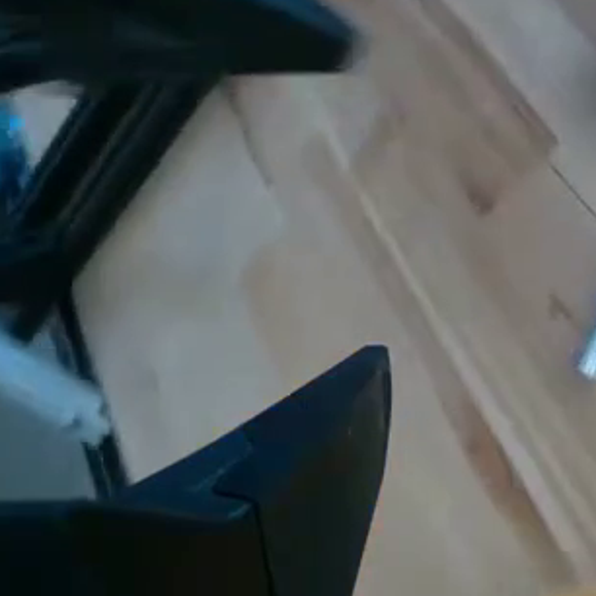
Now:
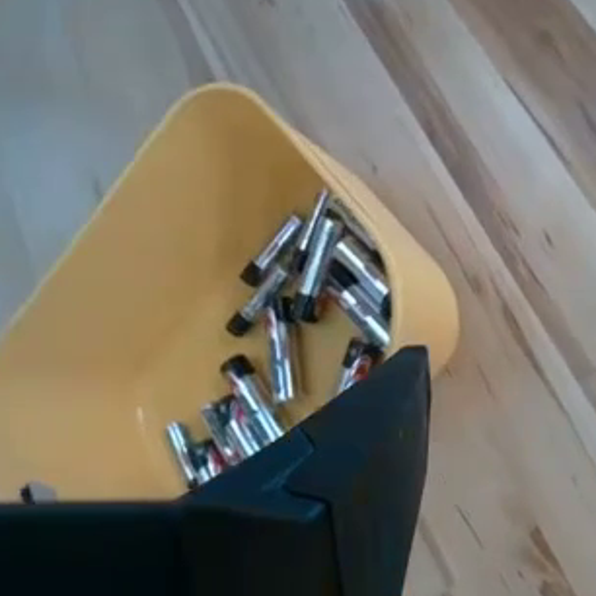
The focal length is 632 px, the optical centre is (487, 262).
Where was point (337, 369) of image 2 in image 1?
out of view
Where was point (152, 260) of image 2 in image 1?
out of view
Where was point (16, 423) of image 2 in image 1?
out of view
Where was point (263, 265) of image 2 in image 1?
out of view
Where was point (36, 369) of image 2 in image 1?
out of view
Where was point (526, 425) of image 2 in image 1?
out of view
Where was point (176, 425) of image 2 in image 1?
out of view
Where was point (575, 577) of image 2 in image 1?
out of view
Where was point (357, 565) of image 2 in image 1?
on the gripper
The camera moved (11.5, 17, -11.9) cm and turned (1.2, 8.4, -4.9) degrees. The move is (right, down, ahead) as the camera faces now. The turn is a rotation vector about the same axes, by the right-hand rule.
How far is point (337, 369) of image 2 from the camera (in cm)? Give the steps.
In image 1: out of view, so can't triangulate
Depth by eye ≈ 28.7 cm
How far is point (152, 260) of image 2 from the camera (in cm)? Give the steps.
In image 1: out of view, so can't triangulate
Depth by eye ≈ 29.5 cm
